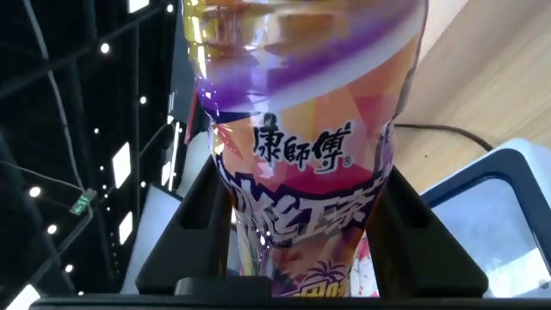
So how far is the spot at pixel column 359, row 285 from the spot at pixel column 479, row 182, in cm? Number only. 19.8
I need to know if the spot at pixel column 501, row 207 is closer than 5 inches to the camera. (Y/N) N
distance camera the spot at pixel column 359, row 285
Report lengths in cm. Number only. 36.2
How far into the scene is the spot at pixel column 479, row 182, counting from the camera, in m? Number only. 0.244
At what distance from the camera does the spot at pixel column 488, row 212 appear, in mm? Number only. 230
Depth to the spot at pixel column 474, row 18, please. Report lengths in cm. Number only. 33.4
